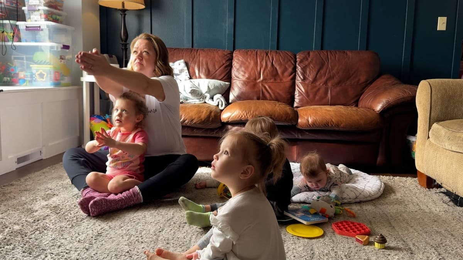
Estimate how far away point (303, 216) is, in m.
1.861
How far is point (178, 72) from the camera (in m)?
3.615
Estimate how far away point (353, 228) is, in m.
1.762
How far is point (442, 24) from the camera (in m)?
3.838
